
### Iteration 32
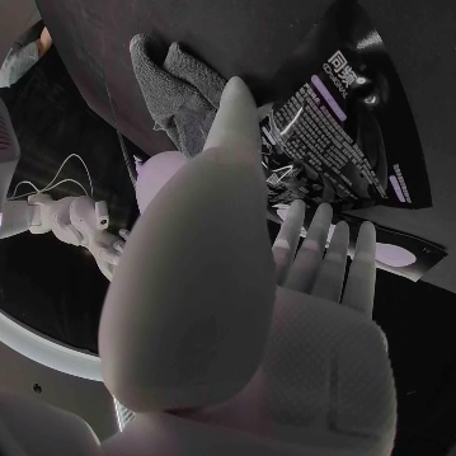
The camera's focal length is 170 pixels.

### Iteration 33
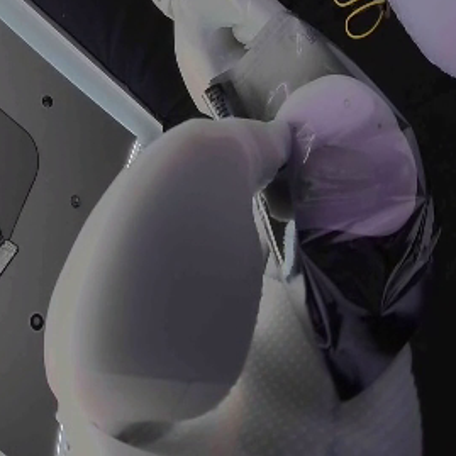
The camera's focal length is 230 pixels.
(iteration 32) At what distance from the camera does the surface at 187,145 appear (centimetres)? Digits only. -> 16.9
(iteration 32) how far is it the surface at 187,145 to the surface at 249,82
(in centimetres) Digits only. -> 9.1
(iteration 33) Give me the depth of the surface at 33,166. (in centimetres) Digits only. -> 103.6
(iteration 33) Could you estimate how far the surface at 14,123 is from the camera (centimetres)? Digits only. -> 93.8
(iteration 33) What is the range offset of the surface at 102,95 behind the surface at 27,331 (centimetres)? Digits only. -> 39.7
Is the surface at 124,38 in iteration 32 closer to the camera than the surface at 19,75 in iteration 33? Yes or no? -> Yes.
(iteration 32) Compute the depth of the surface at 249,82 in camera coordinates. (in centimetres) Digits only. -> 9.9
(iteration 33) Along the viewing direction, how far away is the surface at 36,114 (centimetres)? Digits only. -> 103.7
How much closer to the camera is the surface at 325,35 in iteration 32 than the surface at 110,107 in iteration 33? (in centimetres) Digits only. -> 137.5
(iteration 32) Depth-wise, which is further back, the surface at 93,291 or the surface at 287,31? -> surface at 93,291
